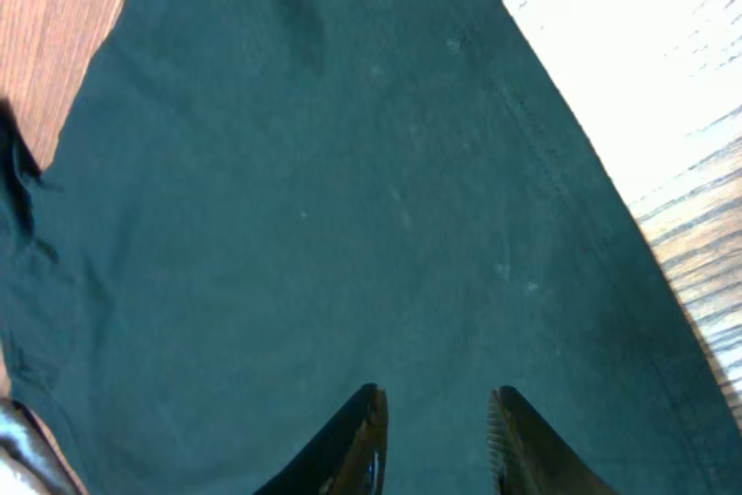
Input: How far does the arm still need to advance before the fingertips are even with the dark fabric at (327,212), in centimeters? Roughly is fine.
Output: 14 centimeters.
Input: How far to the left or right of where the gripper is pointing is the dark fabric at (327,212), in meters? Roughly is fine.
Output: Left by 0.06 meters.
